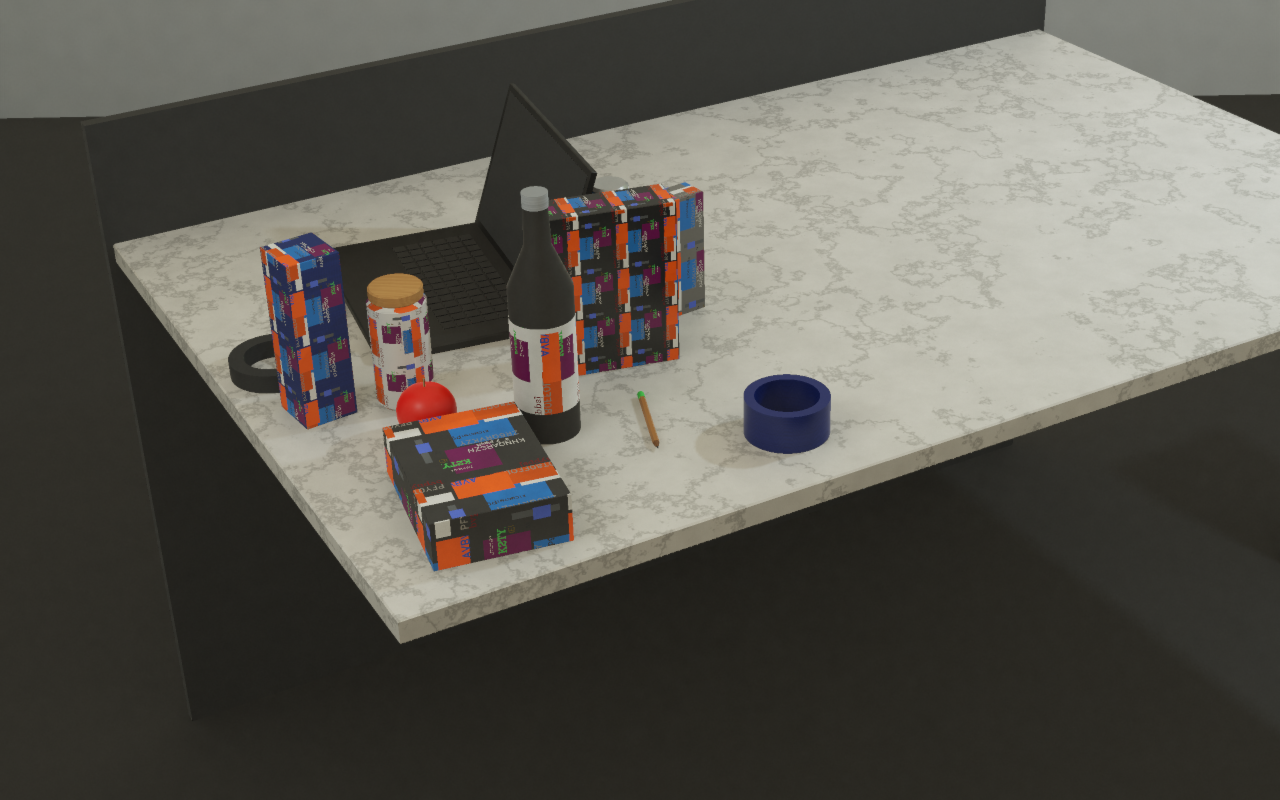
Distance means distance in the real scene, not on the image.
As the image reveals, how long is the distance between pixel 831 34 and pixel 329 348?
1.29m

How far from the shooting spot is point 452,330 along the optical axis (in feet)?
8.18

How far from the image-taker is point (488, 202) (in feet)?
8.98

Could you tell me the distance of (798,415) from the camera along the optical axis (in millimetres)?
2210

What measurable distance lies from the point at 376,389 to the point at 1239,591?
1.78m

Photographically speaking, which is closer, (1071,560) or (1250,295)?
(1250,295)

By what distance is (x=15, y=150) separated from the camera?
537.4 centimetres

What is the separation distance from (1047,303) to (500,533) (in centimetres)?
87.0

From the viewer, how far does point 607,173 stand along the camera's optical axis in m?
2.95

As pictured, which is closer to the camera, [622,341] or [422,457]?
[422,457]

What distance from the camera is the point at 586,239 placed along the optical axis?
7.605 ft

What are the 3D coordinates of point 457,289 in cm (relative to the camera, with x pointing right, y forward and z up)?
(-24.1, 259.2, 14.6)

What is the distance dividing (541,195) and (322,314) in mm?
310

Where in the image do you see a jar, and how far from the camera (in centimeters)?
(398,335), 228.3 centimeters

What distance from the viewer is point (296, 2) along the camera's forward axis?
5.40 meters

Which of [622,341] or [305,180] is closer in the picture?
[622,341]

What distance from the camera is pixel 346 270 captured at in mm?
2655

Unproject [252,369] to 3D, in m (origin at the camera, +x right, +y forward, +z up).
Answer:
(-0.473, 2.393, 0.037)
